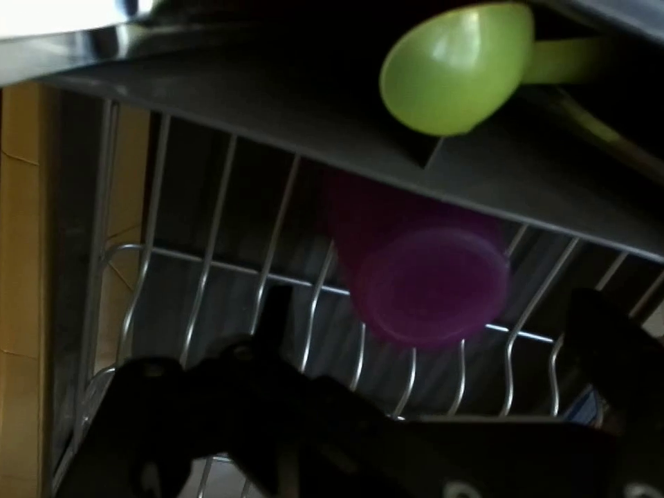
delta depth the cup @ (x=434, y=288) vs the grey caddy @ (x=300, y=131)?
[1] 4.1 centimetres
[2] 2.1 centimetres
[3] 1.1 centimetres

1

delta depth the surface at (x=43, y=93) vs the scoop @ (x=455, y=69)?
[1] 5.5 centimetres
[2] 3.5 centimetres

2

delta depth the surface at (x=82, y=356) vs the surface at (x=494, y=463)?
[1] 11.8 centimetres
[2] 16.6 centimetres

2

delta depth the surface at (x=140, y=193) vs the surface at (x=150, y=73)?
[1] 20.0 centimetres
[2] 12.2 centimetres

2

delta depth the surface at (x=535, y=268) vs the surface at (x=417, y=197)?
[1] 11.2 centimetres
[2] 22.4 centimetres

1

